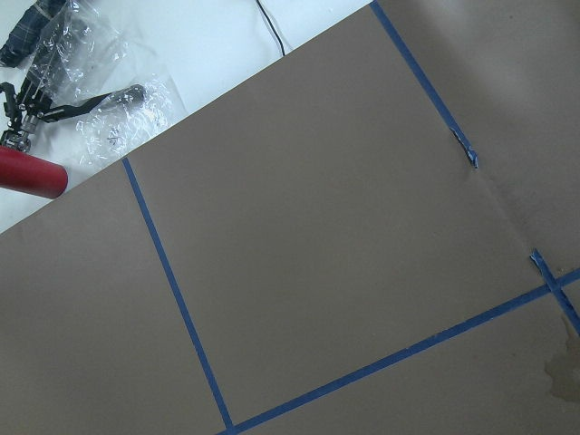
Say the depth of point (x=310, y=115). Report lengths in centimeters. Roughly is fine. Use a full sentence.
Point (x=310, y=115) sits 54 cm from the camera.
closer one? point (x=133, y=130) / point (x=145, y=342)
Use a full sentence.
Looking at point (x=133, y=130) and point (x=145, y=342), what sits nearer the lens is point (x=145, y=342).
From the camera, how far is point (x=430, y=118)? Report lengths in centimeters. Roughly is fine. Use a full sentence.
Point (x=430, y=118) appears at a camera distance of 50 cm.
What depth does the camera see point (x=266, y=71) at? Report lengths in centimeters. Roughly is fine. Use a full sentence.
In camera coordinates, point (x=266, y=71) has a depth of 56 cm.
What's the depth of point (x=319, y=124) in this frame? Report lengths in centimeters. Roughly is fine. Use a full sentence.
From where the picture was taken, point (x=319, y=124) is about 53 cm away.
